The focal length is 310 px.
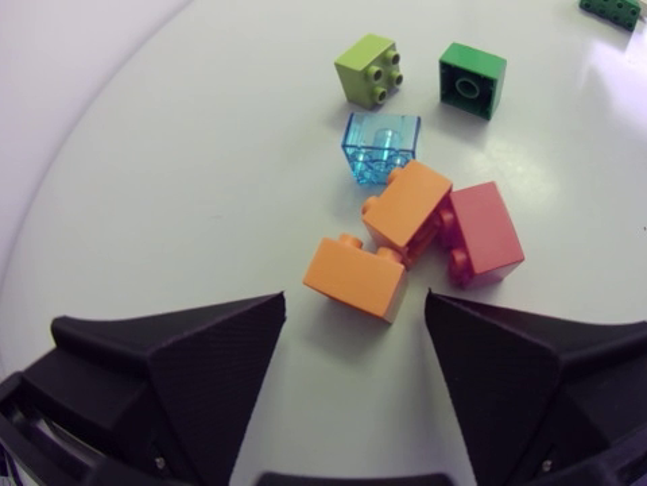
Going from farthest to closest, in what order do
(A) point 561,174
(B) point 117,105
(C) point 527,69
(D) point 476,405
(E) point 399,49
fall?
(B) point 117,105 → (E) point 399,49 → (C) point 527,69 → (A) point 561,174 → (D) point 476,405

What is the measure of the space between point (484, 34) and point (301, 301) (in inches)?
8.36

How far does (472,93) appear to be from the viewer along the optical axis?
0.130 meters

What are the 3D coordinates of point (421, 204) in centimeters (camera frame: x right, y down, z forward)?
(3.4, -1.3, 10.3)

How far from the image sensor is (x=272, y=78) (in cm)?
19.9

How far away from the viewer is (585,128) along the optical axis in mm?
115

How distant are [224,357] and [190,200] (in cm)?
13.8

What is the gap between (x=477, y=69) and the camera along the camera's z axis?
0.372ft

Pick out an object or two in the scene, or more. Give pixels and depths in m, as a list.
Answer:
- glossy studded orange brick (356, 276): 0.102 m

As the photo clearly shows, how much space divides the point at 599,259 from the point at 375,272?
0.354ft

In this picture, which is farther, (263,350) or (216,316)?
(263,350)

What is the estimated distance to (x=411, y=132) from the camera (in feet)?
0.374

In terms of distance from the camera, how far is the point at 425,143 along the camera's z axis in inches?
5.68

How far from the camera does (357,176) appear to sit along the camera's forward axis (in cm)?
13.9

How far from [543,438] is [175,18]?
583mm

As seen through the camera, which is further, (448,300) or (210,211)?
(210,211)

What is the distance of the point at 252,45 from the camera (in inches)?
9.03

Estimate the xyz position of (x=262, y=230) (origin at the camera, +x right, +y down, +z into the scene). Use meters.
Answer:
(-0.032, -0.006, 0.158)
